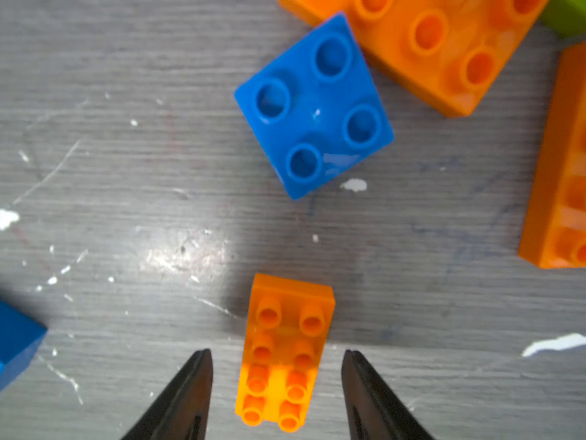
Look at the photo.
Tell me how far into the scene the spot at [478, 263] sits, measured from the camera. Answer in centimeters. Relative to the camera, the spot at [478, 263] sits at a depth of 9.3 centimetres.
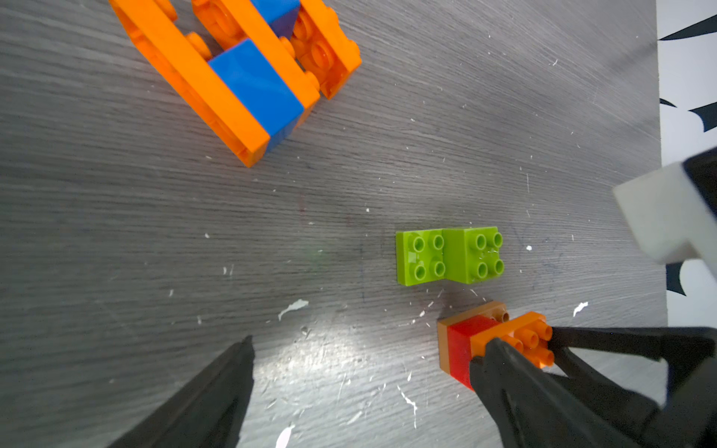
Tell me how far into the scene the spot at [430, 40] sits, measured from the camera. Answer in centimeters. Relative to the camera, the spot at [430, 40] sits at a depth of 18.4 centimetres.
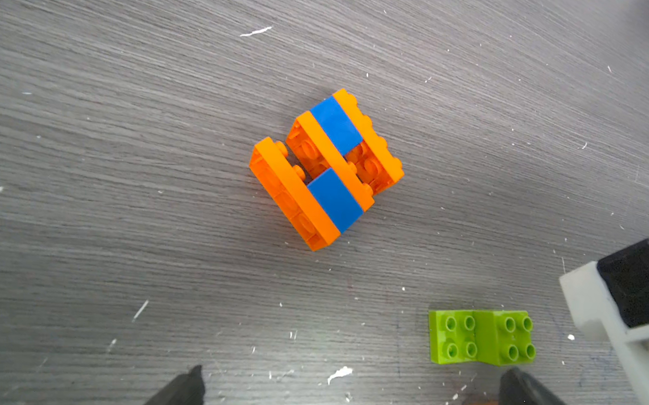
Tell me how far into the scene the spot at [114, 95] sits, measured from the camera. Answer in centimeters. Relative to the camera, the spot at [114, 95] sits at a depth of 18.5 centimetres.
